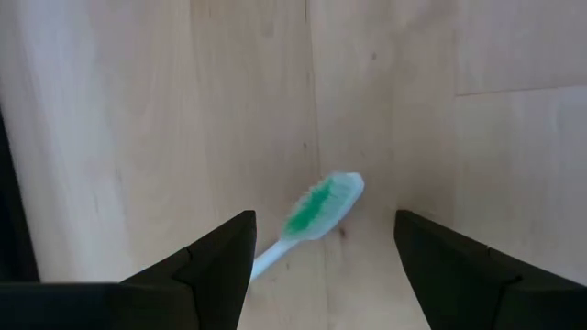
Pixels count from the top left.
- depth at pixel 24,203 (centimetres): 15.6
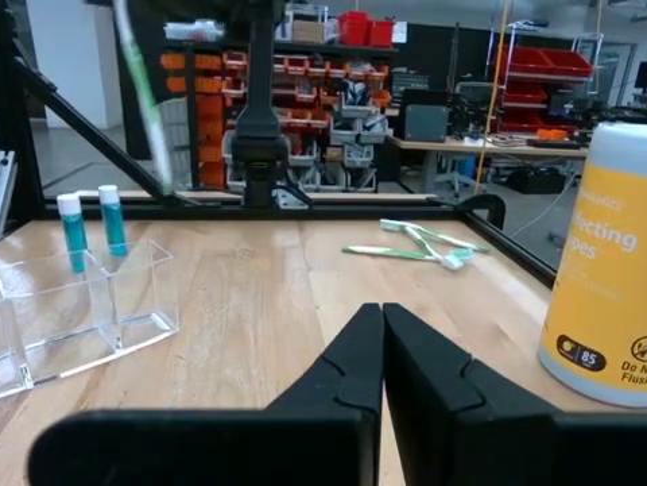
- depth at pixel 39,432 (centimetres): 29.7
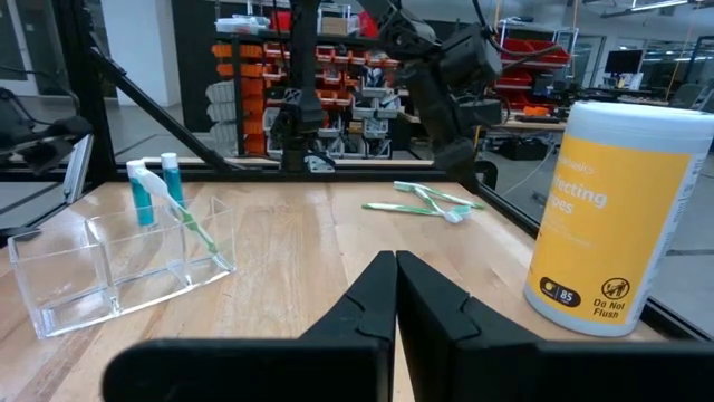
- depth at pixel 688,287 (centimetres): 209.4
